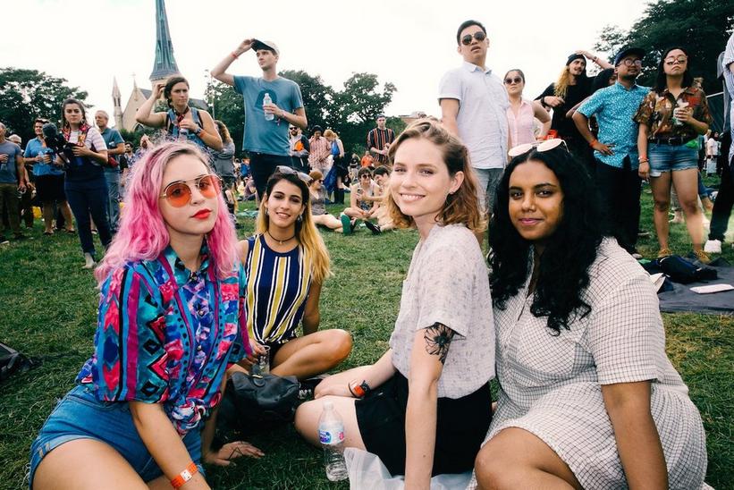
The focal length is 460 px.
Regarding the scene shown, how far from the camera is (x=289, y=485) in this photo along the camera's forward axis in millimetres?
2174

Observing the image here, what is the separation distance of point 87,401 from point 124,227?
696mm

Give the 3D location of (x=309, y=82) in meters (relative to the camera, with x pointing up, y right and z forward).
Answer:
(19.80, -6.98, 56.16)

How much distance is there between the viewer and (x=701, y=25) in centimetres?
3494

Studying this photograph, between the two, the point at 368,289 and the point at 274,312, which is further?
the point at 368,289

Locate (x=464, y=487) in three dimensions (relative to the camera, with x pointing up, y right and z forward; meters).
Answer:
(-1.08, 0.43, 2.04)

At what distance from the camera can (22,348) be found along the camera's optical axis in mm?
3834

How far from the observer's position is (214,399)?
6.72ft

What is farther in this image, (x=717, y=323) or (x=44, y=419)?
(x=717, y=323)

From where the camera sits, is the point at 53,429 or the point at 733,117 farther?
the point at 733,117

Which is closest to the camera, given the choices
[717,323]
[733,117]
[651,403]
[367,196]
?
[651,403]

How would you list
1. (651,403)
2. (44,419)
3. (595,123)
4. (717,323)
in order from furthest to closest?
(595,123), (717,323), (44,419), (651,403)

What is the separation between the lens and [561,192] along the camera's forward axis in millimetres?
1866

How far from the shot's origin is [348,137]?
56812 mm

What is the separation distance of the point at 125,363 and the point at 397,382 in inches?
45.5

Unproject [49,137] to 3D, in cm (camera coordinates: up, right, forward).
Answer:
(147, -433, 627)

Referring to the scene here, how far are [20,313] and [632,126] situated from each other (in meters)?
7.04

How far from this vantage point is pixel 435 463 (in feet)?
6.74

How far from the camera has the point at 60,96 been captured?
173 feet

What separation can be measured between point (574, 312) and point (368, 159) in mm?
15592

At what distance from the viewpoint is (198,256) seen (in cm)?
202

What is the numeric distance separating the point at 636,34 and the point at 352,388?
47276 mm

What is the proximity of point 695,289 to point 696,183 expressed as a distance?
1457mm
